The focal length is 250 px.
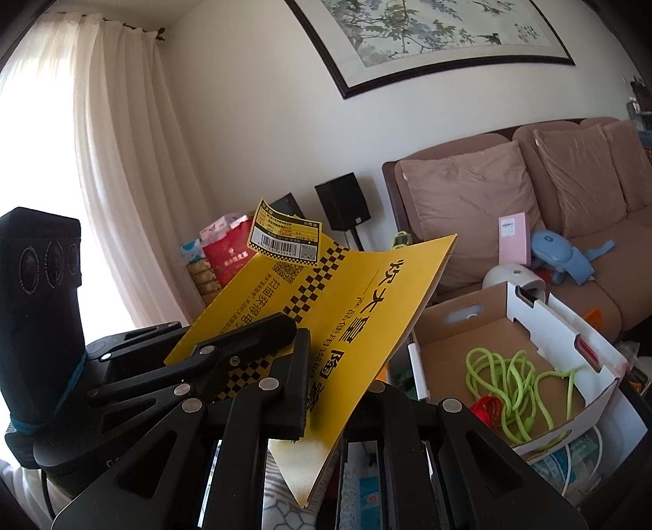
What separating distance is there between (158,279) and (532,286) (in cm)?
120.6

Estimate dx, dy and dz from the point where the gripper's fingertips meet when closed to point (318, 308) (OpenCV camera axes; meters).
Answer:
(-0.002, -0.015, 0.013)

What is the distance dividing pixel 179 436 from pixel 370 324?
0.082 metres

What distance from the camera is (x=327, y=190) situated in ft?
3.310

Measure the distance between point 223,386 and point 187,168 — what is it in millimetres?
1358

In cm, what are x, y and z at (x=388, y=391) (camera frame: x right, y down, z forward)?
(2.4, 4.2, 7.9)

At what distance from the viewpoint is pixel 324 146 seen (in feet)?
3.719

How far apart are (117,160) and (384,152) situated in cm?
119.5

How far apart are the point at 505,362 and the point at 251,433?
289 millimetres

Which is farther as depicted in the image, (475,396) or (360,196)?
(360,196)

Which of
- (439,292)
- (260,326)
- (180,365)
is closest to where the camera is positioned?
(180,365)

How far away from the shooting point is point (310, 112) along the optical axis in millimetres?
1079

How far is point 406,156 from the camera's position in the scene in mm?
963

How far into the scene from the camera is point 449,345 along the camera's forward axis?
323 mm

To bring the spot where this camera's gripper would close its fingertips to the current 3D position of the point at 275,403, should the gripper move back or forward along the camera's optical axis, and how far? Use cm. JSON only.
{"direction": "back", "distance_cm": 5.5}

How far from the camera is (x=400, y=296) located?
0.321ft

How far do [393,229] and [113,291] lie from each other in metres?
1.240

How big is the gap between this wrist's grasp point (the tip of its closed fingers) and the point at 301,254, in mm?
55

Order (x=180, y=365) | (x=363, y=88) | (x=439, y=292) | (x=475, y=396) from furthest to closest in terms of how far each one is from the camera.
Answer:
(x=363, y=88) > (x=439, y=292) > (x=475, y=396) > (x=180, y=365)

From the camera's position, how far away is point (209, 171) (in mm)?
1272

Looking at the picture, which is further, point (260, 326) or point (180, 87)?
point (180, 87)

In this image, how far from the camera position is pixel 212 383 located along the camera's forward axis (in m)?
0.088

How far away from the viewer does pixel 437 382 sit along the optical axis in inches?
10.54

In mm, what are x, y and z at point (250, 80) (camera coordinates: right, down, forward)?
(-381, -1045, 1045)

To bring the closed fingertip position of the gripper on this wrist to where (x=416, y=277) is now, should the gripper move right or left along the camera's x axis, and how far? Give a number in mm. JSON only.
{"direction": "right", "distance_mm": 39}

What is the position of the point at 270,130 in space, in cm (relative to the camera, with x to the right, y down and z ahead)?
(-25.5, -73.1, 114.4)

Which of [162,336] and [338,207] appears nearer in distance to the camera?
[162,336]
